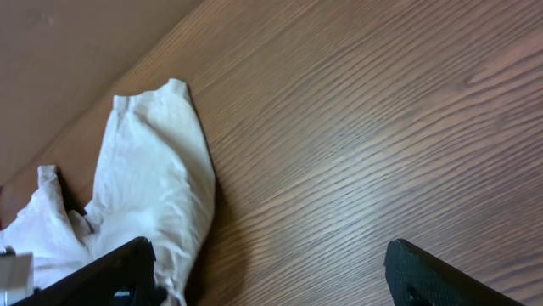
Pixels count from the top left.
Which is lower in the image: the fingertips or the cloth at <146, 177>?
The fingertips
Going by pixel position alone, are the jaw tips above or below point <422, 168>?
Below
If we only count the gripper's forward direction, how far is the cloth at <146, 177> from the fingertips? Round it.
30 centimetres
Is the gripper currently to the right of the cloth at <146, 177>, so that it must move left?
Yes
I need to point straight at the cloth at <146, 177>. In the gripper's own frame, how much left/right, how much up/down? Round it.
Left by 19 centimetres and down by 14 centimetres
